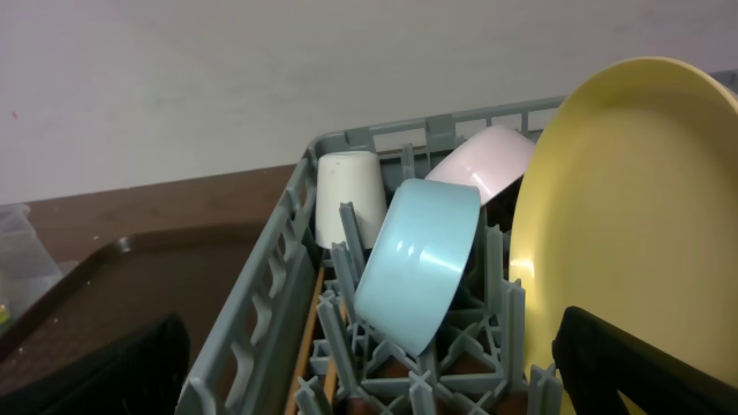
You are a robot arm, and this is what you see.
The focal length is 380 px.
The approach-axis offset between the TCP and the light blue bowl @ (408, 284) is 97 mm.
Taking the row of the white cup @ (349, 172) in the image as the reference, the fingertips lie below it.
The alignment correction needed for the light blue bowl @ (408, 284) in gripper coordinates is 23 mm right and 53 mm down.
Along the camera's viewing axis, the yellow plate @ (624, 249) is 191 mm out.
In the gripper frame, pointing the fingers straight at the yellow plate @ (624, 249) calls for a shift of 133 mm right and 29 mm down.
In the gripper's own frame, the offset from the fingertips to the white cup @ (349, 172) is 15 mm left, 39 mm down and 240 mm forward.
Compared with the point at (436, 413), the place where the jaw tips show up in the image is higher.
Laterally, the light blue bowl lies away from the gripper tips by 23 mm right.
